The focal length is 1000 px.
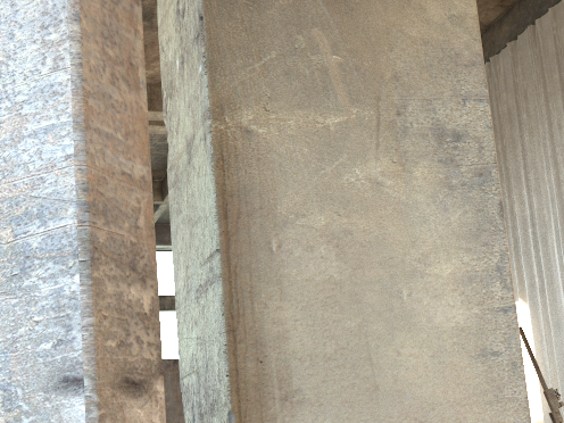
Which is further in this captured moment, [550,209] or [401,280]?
[550,209]

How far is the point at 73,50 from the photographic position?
2464 millimetres

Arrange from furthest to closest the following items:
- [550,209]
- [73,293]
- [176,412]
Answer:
[176,412]
[550,209]
[73,293]

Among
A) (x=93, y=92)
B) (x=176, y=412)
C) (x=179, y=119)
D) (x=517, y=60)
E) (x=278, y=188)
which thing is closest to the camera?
(x=93, y=92)

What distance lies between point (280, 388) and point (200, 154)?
858mm

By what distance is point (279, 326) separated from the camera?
3.23 metres

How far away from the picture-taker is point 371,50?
367 cm

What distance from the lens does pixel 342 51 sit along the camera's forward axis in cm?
362

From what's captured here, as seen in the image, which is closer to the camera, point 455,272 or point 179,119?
point 455,272

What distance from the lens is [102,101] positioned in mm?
2511

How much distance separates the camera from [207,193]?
337 cm

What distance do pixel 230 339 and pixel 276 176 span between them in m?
0.59

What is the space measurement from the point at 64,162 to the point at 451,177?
1668mm

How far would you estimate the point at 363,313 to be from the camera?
3.35 m

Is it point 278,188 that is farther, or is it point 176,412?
point 176,412

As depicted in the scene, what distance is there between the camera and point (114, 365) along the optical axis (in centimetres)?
232

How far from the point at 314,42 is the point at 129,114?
3.81 feet

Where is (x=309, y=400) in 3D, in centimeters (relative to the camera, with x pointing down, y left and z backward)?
(61, -9, -319)

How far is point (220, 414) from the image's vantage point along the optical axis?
10.5 feet

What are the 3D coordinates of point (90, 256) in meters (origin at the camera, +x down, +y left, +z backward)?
(0.11, 0.45, -2.32)

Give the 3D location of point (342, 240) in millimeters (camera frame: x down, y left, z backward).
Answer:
(100, -207, -3402)

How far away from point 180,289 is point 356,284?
0.72 meters

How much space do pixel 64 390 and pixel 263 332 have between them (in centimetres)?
106
